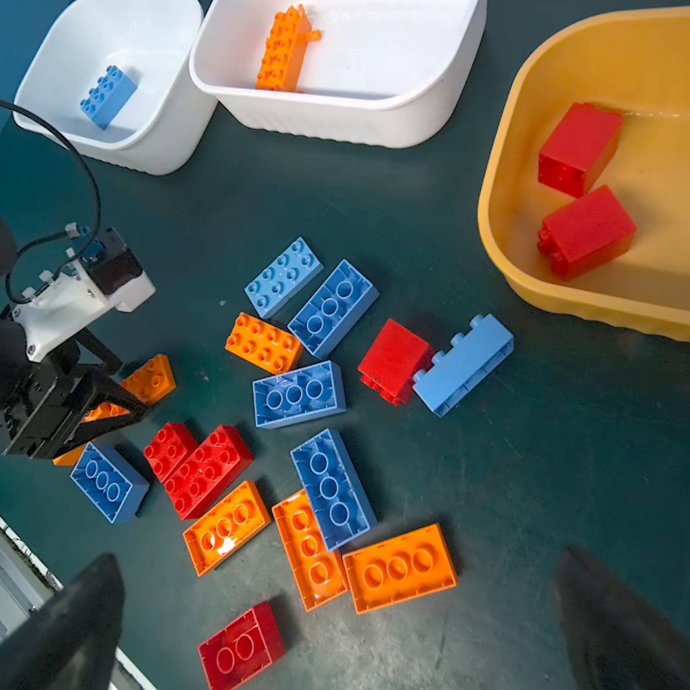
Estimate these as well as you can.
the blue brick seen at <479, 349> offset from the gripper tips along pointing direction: 17 cm
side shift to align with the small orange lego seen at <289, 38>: Left: 4 cm
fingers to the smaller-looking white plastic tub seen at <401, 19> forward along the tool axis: 41 cm
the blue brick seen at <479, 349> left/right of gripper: Right
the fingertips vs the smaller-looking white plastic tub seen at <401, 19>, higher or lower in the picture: Lower
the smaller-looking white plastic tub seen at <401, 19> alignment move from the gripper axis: Right: 7 cm, up: 15 cm
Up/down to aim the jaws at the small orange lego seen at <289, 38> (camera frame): Up
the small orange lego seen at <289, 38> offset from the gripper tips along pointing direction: 42 cm
